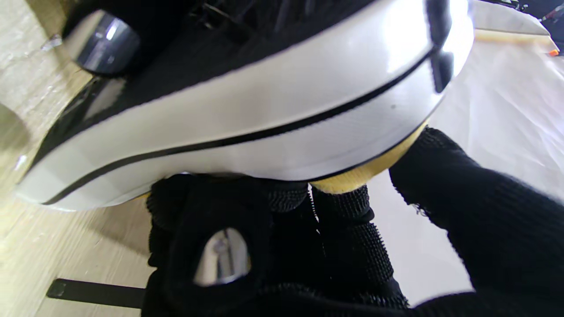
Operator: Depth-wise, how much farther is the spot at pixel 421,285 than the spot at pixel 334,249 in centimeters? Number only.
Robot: 32.6
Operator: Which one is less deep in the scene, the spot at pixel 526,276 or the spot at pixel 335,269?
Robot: spot at pixel 526,276
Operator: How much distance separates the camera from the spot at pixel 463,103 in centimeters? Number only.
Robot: 62.4
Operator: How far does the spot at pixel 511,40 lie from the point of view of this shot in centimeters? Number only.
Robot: 76.9
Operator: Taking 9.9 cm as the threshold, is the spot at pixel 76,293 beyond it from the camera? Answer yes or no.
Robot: yes
